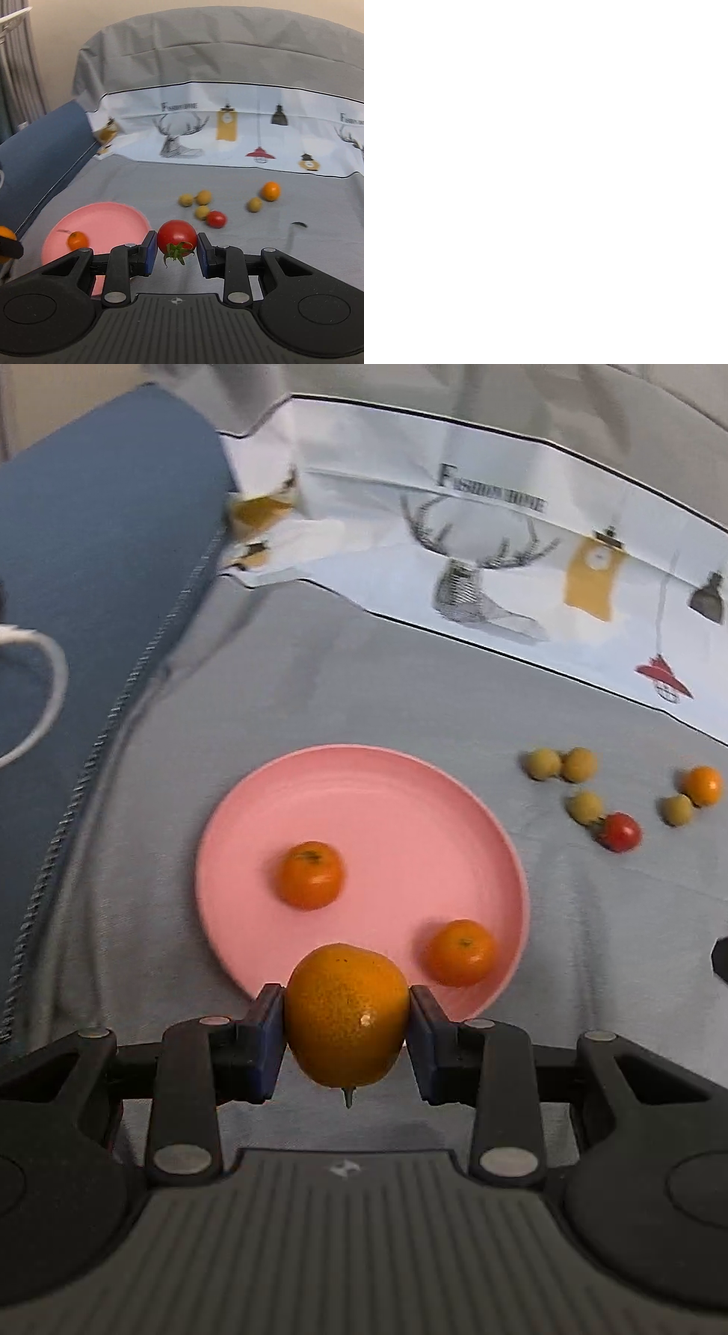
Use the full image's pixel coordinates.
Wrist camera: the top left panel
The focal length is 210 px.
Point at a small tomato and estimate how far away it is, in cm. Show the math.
Position in the image: (215, 218)
Edges: (206, 217), (226, 222)
Apparent size = √((226 − 206)² + (222 − 217)²) = 21 px
Actual size ≈ 3.7 cm
Depth = focal length × actual size / apparent size = 210 × 3.7 / 21 = 37.0 cm
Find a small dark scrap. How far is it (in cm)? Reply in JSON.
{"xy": [299, 223], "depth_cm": 33.7}
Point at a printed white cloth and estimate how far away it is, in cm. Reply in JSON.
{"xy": [235, 134], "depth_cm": 59.4}
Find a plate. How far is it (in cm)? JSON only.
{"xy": [100, 215], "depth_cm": 38.7}
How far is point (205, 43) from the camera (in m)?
0.510
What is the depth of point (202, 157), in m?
0.543
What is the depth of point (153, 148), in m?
0.593
